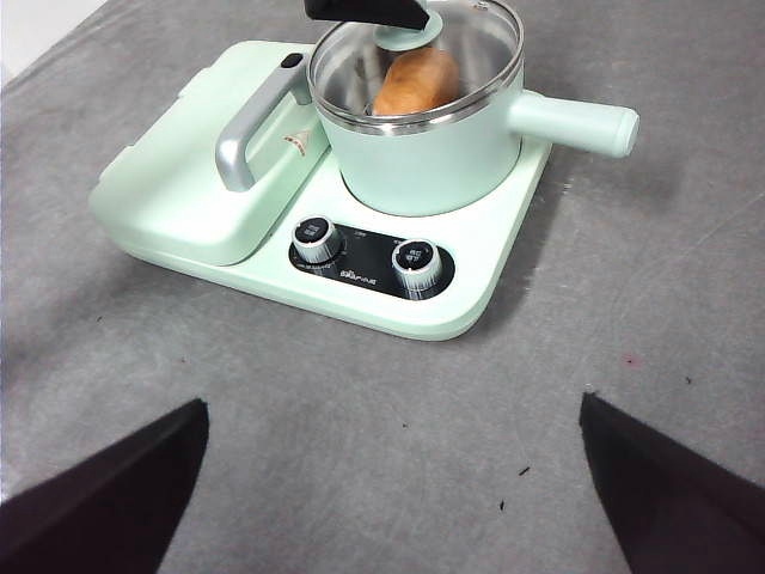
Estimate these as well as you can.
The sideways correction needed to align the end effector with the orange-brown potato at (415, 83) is 0.6 inches right.
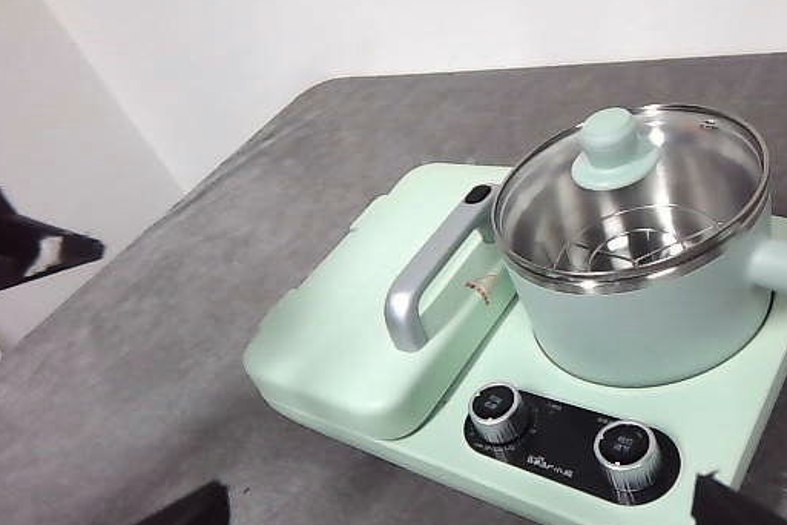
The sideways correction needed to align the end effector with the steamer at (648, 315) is 3.9 inches right.
